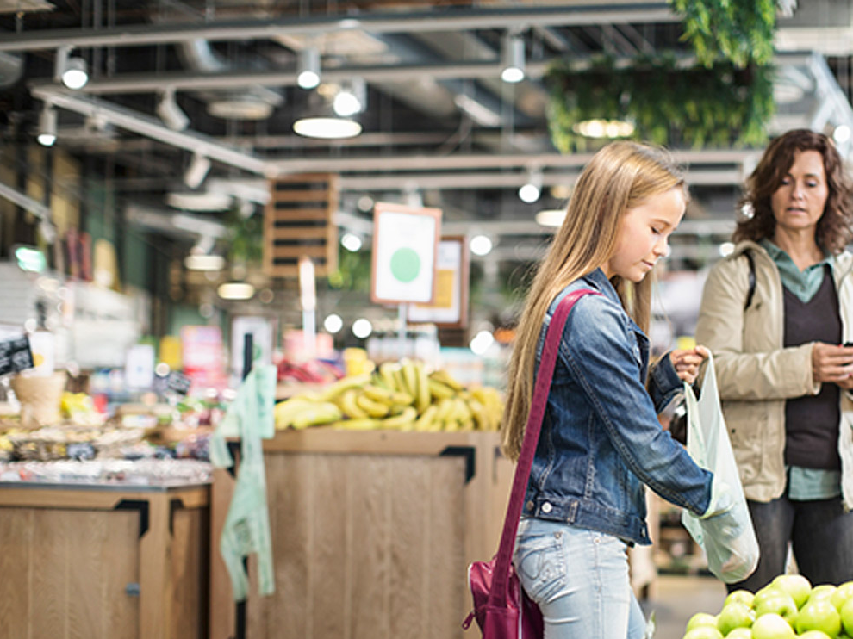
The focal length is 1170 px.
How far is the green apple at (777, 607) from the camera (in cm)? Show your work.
Endpoints: (755, 608), (797, 608)
True size ≈ 7.7 cm
Apparent size = 797 - 755 = 42 px
Distance from the camera = focal length × true size / apparent size = 1170 × 7.7 / 42 = 214.5 cm
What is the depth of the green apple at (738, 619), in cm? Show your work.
Endpoints: (717, 619), (754, 619)
True size ≈ 6.7 cm
Apparent size = 754 - 717 = 37 px
Distance from the camera = focal length × true size / apparent size = 1170 × 6.7 / 37 = 211.9 cm
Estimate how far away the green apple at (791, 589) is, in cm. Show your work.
Endpoints: (776, 576), (808, 599)
True size ≈ 7.5 cm
Apparent size = √((808 - 776)² + (599 - 576)²) = 39 px
Distance from the camera = focal length × true size / apparent size = 1170 × 7.5 / 39 = 225.0 cm
